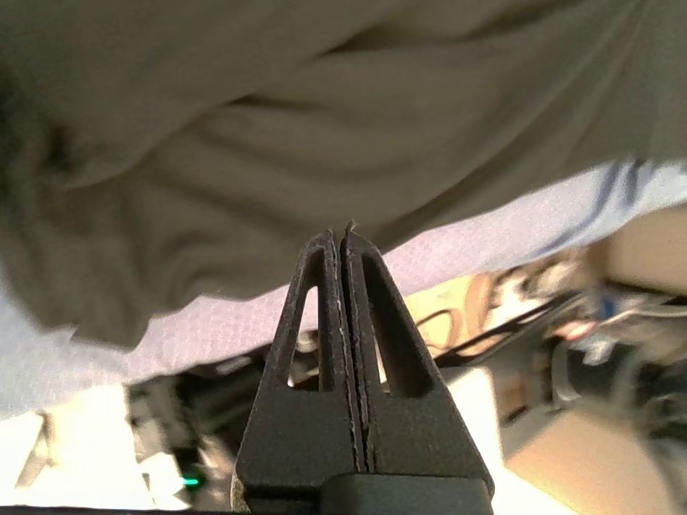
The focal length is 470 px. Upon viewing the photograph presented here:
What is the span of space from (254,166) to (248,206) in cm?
1.9

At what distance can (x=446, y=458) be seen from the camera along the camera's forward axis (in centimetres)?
7.7

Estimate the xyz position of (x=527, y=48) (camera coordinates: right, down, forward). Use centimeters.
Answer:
(10.2, -11.6, 27.3)

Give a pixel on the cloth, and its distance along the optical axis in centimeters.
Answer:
[266,143], 21.7 centimeters

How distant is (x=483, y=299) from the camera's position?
1.20m

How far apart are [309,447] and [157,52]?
144mm

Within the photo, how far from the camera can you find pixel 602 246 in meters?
1.40

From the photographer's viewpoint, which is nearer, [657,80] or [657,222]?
[657,80]

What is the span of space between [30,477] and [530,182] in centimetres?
60.8

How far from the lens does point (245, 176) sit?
0.21 m

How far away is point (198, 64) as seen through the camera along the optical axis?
0.17 metres

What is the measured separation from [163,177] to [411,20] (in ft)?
0.47

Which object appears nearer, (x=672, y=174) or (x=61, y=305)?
(x=61, y=305)

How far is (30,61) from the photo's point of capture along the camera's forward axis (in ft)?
0.45

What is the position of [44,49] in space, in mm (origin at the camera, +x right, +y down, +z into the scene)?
(-93, -65, 137)

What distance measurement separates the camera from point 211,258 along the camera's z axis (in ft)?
0.66

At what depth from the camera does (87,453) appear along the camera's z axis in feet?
1.68

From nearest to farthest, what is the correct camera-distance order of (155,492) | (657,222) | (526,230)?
(526,230) → (155,492) → (657,222)
